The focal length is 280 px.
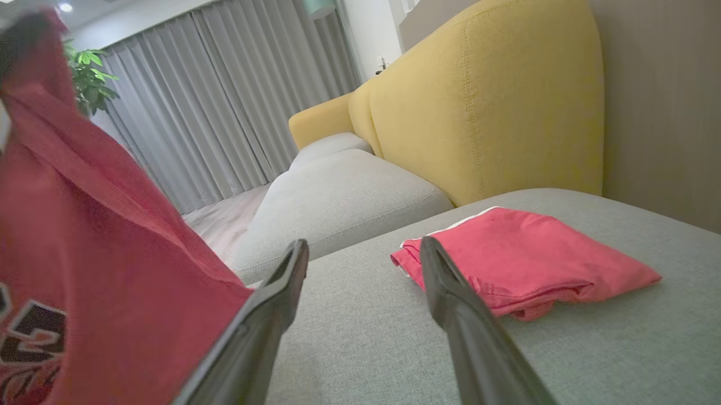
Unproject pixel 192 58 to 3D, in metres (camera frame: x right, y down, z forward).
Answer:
(-1.890, -1.879, 3.059)

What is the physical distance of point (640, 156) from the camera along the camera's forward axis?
1.699 feet

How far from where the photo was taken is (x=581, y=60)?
48.9cm

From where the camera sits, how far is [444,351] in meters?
0.220

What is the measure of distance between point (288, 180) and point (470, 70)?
0.864 m

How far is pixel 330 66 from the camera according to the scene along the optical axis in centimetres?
327.0

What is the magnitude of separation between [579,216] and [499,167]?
0.241 m

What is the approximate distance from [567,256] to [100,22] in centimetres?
446.4

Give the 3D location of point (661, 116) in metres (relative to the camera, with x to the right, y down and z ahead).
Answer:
(0.530, -0.193, 0.464)

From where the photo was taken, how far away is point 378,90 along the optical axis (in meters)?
1.208

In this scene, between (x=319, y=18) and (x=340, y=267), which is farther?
(x=319, y=18)

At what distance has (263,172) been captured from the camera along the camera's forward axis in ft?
11.830

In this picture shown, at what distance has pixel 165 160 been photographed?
3.400 meters

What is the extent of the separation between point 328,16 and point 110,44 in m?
2.384

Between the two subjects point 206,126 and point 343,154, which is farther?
point 206,126

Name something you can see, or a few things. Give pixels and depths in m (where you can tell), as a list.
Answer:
- jersey [95, 270]
- yellow sofa backrest [484, 106]: 0.512 m

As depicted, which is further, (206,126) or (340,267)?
(206,126)

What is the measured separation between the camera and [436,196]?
67.0cm
